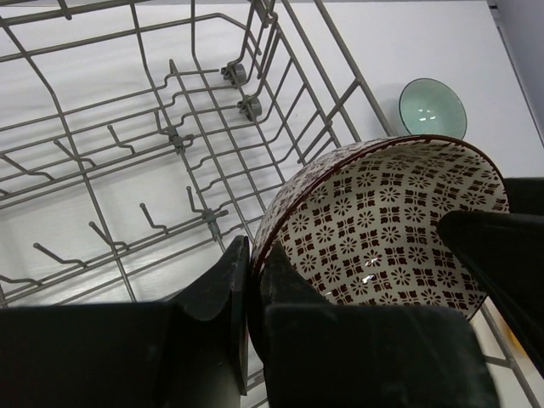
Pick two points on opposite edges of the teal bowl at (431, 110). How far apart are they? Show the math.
True size ≈ 10.1 cm
Edges: (398, 104), (464, 110)
Size in the image = √((464 − 398)² + (110 − 104)²) = 66 px
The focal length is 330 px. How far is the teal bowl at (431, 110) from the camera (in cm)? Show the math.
Depth = focal length × true size / size in the image = 330 × 10.1 / 66 = 50.5 cm
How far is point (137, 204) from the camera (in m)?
0.383
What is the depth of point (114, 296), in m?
0.353
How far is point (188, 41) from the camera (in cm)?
45.2
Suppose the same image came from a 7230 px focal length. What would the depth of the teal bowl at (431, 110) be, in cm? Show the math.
Depth = focal length × true size / size in the image = 7230 × 10.1 / 66 = 1106.4 cm
